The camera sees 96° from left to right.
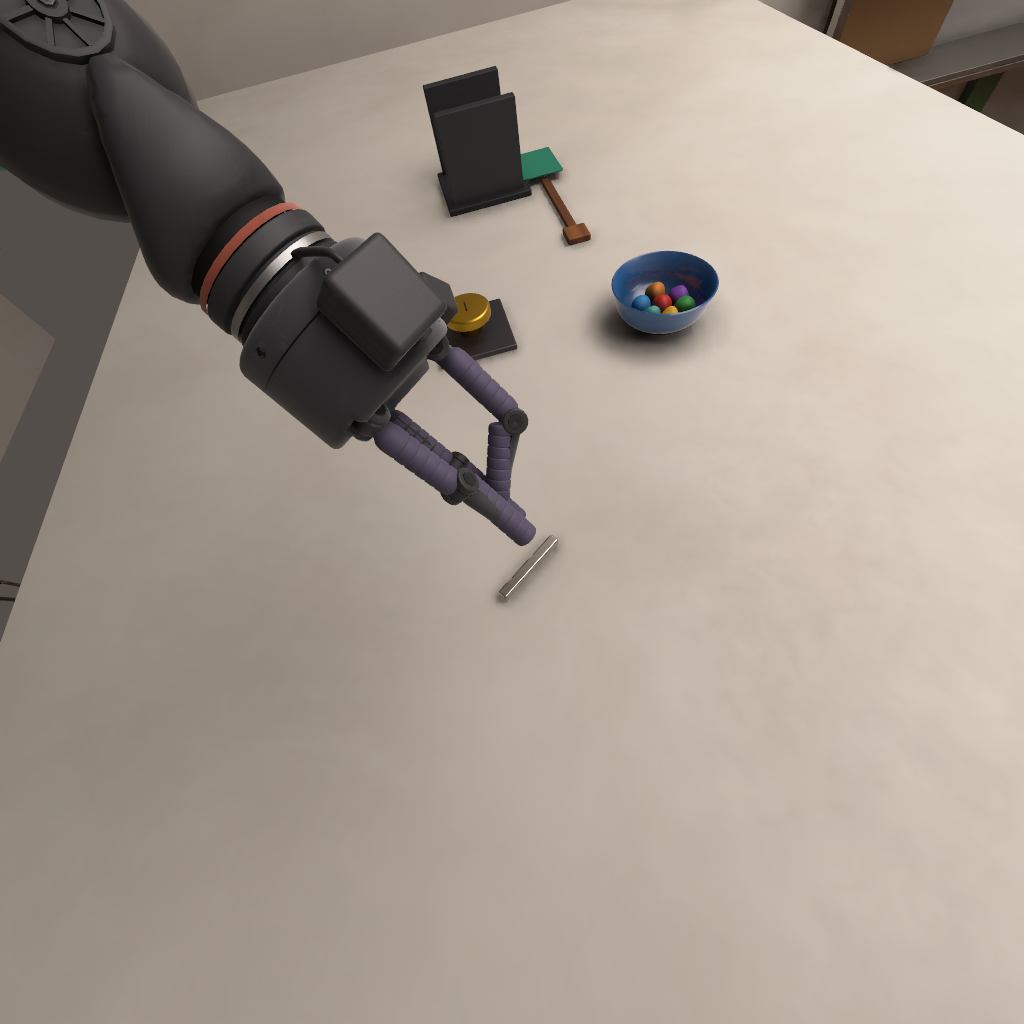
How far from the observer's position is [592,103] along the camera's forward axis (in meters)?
0.90

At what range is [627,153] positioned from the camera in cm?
78.4

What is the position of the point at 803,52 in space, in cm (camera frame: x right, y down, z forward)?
(56.7, -89.4, 88.8)

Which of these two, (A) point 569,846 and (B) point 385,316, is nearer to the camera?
(B) point 385,316

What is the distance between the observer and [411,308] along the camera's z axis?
17.0 centimetres

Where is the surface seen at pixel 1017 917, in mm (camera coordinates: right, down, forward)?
(303, 243, 274)

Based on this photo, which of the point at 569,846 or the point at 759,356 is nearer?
the point at 569,846

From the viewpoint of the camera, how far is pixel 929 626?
0.36 meters

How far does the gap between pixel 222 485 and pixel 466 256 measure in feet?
1.56

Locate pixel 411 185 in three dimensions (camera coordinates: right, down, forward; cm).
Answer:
(-18.3, -59.4, 83.0)

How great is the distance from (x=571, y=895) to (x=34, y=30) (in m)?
0.48

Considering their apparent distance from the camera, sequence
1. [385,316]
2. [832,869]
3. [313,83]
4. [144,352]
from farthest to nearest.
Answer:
[313,83]
[144,352]
[832,869]
[385,316]

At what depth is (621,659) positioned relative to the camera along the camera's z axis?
1.235ft

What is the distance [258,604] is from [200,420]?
0.975ft

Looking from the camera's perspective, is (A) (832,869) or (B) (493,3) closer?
(A) (832,869)

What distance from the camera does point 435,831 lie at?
13.15 inches

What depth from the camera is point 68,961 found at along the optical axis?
0.32 meters

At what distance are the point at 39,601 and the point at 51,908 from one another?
0.29 m

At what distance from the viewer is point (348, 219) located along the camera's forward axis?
0.80 meters

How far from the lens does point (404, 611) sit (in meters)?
0.42

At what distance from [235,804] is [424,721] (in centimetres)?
15.9

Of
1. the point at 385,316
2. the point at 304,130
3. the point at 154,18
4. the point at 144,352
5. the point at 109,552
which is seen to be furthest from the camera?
the point at 154,18
